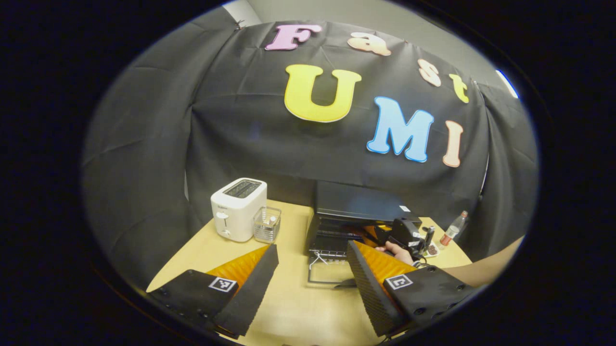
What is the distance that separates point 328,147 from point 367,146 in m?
0.187

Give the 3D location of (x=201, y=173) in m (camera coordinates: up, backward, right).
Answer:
(0.019, -0.719, -0.605)

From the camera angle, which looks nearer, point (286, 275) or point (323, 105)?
point (286, 275)

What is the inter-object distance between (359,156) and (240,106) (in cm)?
62.9

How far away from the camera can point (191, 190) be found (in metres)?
0.755

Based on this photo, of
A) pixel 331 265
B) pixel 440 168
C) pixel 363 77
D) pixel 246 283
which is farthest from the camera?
pixel 440 168

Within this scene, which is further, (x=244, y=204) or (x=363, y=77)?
(x=363, y=77)

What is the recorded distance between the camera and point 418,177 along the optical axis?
68.9 centimetres

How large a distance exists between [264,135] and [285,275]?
63.3 cm

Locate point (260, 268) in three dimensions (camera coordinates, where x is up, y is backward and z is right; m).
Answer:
(-0.078, -0.092, -0.036)

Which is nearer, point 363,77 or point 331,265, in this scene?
point 331,265

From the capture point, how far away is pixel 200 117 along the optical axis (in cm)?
60.5

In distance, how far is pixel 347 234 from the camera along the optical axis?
1.635 feet

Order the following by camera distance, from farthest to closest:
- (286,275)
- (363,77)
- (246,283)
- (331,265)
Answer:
(363,77), (331,265), (286,275), (246,283)

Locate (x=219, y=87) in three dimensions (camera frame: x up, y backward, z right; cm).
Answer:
(51.9, -56.0, -45.9)

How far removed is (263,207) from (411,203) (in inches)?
31.29

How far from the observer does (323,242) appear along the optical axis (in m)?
0.464

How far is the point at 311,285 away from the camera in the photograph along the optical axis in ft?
1.045

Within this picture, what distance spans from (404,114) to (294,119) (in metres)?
0.549

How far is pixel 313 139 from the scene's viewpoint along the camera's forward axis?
67.0cm

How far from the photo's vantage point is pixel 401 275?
0.064 m

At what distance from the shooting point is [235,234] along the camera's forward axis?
421 millimetres

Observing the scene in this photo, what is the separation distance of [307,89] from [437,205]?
109.2cm
